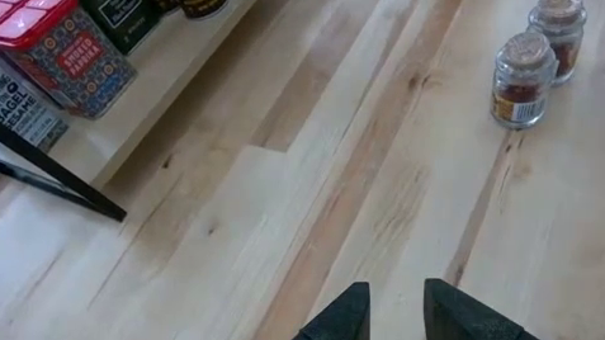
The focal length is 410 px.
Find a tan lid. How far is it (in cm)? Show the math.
Location: (524, 51)
Endpoints: (501, 50), (548, 50)
Size in pixels = 548 - 501 = 47 px
Actual size ~ 3.0 cm
Depth = focal length * actual size / size in pixels = 410 * 3.0 / 47 = 26.2 cm
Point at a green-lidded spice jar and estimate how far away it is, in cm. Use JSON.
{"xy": [116, 14], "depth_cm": 38.8}
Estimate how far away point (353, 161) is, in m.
0.340
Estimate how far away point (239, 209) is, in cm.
34.2
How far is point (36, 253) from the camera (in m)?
0.369
